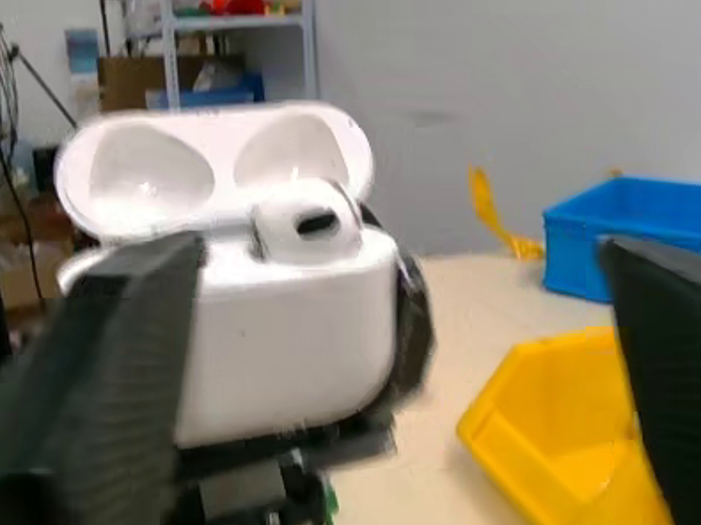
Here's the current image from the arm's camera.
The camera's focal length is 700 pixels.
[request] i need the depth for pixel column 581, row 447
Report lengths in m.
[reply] roughly 0.444 metres
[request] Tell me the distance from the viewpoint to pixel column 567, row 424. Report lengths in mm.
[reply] roughly 437 millimetres
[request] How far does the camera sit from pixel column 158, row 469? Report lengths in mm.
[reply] roughly 80 millimetres
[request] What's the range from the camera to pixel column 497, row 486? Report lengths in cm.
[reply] roughly 41.7 centimetres
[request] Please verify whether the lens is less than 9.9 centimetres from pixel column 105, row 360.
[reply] yes
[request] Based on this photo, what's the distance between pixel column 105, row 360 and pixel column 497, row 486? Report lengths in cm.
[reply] roughly 38.7 centimetres
